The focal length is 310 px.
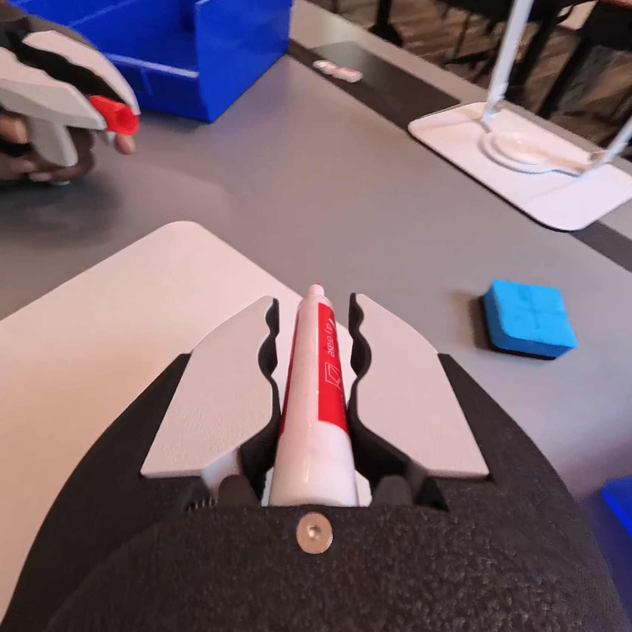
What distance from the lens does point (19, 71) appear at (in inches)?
6.86

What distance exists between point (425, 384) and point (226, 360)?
57 millimetres

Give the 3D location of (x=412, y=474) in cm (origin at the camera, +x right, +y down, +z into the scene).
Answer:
(2.0, 3.3, 6.3)

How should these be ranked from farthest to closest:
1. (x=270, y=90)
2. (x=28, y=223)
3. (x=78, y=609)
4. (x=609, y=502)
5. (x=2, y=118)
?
(x=270, y=90) → (x=28, y=223) → (x=2, y=118) → (x=609, y=502) → (x=78, y=609)

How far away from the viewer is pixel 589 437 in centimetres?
18.6

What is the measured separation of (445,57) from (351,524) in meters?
3.57

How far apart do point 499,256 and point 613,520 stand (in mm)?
194

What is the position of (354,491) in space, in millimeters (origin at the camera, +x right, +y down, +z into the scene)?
(8, 35, 61)

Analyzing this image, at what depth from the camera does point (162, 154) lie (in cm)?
31.8

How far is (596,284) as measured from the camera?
0.26 metres

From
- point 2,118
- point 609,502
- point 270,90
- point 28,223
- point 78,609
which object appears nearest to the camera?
point 78,609

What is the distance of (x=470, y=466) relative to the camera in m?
0.06

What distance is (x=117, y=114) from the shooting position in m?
0.19

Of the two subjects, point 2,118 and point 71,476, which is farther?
point 2,118

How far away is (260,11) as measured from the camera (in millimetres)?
375

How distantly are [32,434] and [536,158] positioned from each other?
19.65 inches

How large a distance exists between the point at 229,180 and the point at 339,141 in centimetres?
14.3

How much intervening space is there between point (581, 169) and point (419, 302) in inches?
11.06

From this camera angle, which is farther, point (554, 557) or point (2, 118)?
point (2, 118)

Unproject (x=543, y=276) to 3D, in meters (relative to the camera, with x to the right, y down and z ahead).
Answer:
(0.192, -0.033, 0.259)

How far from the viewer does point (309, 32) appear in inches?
21.75

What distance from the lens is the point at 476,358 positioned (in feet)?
0.69

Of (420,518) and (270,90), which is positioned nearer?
(420,518)
